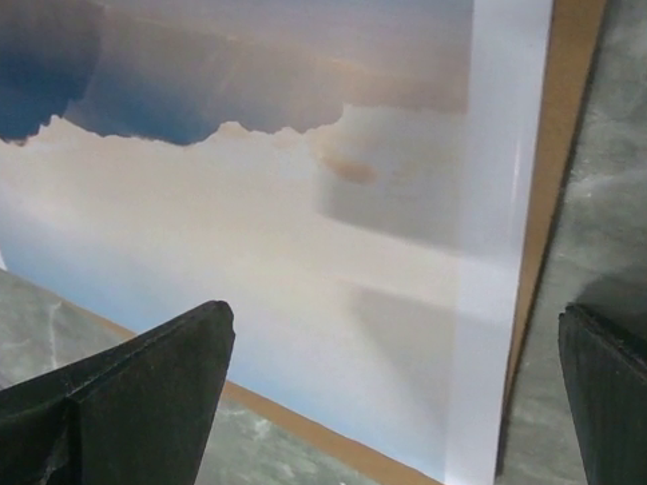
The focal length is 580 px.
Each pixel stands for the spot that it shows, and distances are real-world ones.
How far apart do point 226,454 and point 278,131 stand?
19.8 cm

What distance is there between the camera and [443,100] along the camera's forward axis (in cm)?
13.4

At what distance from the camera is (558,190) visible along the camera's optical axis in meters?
0.129

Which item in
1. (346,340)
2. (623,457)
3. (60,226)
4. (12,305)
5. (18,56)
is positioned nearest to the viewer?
(623,457)

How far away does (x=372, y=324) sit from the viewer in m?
0.187

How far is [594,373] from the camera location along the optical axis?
0.366 ft

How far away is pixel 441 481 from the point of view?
8.17 inches

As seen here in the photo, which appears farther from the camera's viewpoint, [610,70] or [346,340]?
[346,340]

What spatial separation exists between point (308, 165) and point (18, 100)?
0.151 metres

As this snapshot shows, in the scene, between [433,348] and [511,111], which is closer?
[511,111]

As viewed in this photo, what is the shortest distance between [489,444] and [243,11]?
5.92 inches

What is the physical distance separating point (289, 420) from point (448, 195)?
0.463 ft

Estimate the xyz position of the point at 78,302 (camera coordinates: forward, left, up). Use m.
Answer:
(0.316, 0.122, -0.030)

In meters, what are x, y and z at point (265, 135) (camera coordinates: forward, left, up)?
(0.176, 0.016, 0.032)

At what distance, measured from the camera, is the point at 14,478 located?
0.249 ft

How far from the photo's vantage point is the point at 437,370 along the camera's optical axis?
18.1 centimetres

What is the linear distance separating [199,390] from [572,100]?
10.2cm

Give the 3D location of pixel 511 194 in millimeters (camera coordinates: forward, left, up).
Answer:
(136, -46, 12)

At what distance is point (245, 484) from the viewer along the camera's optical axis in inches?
12.20

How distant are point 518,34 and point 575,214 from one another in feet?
0.144

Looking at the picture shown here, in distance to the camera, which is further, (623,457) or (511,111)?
(511,111)

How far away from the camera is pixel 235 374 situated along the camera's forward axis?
0.833 ft

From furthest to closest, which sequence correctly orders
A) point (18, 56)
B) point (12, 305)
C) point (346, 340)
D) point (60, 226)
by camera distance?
1. point (12, 305)
2. point (60, 226)
3. point (18, 56)
4. point (346, 340)
